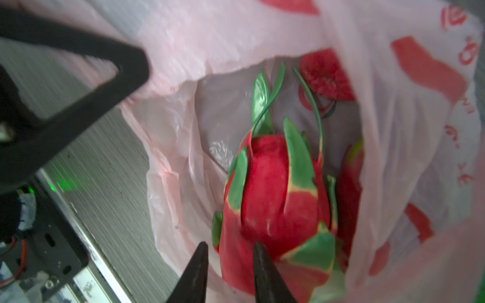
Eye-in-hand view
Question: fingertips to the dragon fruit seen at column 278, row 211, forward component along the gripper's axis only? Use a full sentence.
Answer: Moving straight along its axis, the tool tip reaches the level of the dragon fruit seen at column 278, row 211 after 0.3 inches.

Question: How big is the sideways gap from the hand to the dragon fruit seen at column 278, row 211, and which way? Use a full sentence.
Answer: Centering the tool tip on the dragon fruit seen at column 278, row 211 calls for a sideways translation of 0.9 inches right.

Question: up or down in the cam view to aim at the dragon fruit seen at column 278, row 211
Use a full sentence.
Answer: From the wrist cam's viewpoint, getting the tool on the dragon fruit seen at column 278, row 211 means going up.

